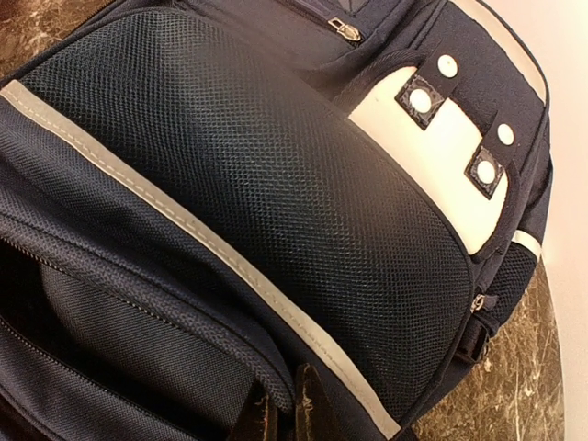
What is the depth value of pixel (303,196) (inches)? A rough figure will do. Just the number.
4

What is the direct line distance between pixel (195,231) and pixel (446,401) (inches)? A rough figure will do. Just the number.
11

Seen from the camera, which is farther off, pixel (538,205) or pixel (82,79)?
pixel (538,205)

